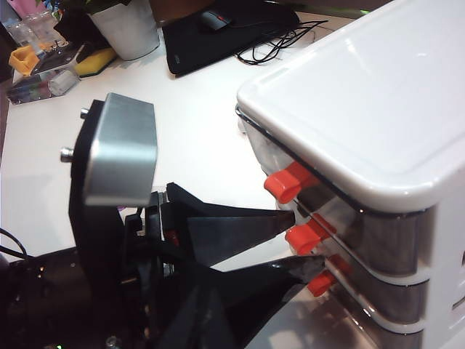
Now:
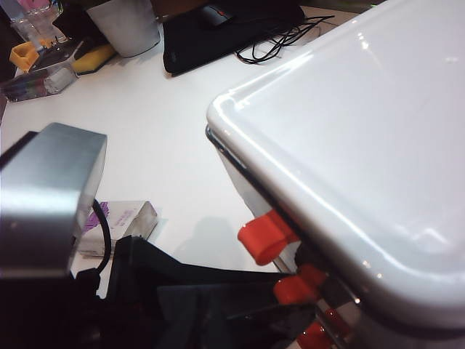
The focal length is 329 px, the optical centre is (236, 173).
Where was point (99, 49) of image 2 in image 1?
[101, 52]
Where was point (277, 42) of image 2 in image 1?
[275, 45]
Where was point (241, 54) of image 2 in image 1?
[241, 56]
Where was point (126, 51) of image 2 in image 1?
[126, 55]
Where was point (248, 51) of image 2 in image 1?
[248, 53]
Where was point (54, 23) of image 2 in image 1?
[55, 28]
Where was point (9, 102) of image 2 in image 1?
[11, 104]
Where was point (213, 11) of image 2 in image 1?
[213, 16]
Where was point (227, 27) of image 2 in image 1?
[226, 31]
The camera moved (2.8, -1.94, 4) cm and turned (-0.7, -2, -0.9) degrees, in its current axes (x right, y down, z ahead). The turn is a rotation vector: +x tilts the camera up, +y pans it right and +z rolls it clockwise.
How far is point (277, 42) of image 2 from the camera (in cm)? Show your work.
Same point in image 1: (275, 45)
Lens distortion: small
Without the rotation = (275, 45) rotated by (0.7, 2, 0.9) degrees = (289, 40)
Shift in x = 289 - 277 = 12 px
Pixels from centre = 289 - 236 = 53 px
Depth = (focal length * move right - pixels from centre * move ahead) / shift = (329 * 2.8 - 53 * 4) / 12 = (921.2 - 212) / 12 = 709.2 / 12 = 59.1 cm
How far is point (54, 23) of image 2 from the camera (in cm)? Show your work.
Same point in image 1: (55, 28)
Lens distortion: small
Without the rotation = (55, 28) rotated by (0.7, 2, 0.9) degrees = (71, 23)
Shift in x = 71 - 54 = 17 px
Pixels from centre = 71 - 236 = -165 px
Depth = (focal length * move right - pixels from centre * move ahead) / shift = (329 * 2.8 - (-165) * 4) / 17 = (921.2 - (-660)) / 17 = 1581.2 / 17 = 93.0 cm
